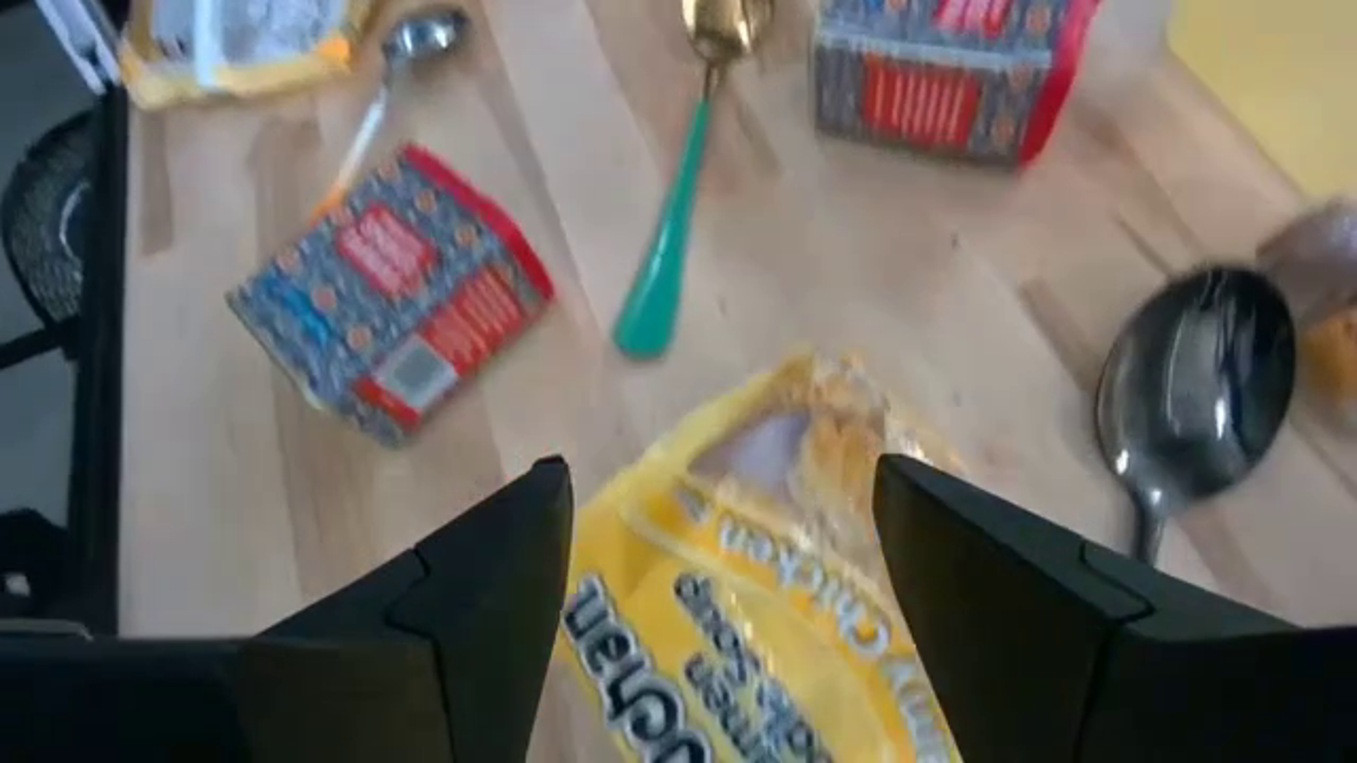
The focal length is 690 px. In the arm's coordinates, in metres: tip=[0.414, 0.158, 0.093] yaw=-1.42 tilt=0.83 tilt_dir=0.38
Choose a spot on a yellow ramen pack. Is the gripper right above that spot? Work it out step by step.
Yellow ramen pack: at (755, 583)
Going straight down, the gripper lands at: (781, 565)
Offset right in the image ≈ -0.006 m
Offset up in the image ≈ -0.004 m
Image right, in the arm's axes = (cos(yaw), sin(yaw)) = (cos(-1.42), sin(-1.42)) = (0.150, -0.989)
Image up, in the arm's axes = (-sin(yaw), cos(yaw)) = (0.989, 0.150)
Move = offset right * image right + offset up * image up = -0.006 * (0.150, -0.989) + (-0.004) * (0.989, 0.150) = (-0.005, 0.005) m
Goal = tip + move = (0.414, 0.158) + (-0.005, 0.005) = (0.409, 0.163) m
Length of the move = sqrt((-0.005)^2 + 0.005^2) = 0.007 m
Lined up (within 0.02 m)? 0.007 < 0.02, so yes
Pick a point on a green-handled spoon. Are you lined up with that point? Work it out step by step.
Green-handled spoon: at (677, 213)
Going straight down, the gripper lands at: (781, 565)
Offset right in the image ≈ -0.034 m
Offset up in the image ≈ 0.137 m
Image right, in the arm's axes = (cos(yaw), sin(yaw)) = (cos(-1.42), sin(-1.42)) = (0.150, -0.989)
Image up, in the arm's axes = (-sin(yaw), cos(yaw)) = (0.989, 0.150)
Move = offset right * image right + offset up * image up = -0.034 * (0.150, -0.989) + 0.137 * (0.989, 0.150) = (0.130, 0.054) m
Goal = tip + move = (0.414, 0.158) + (0.130, 0.054) = (0.544, 0.212) m
Length of the move = sqrt(0.130^2 + 0.054^2) = 0.141 m
Lined up (within 0.02 m)? 0.141 >= 0.02, so no
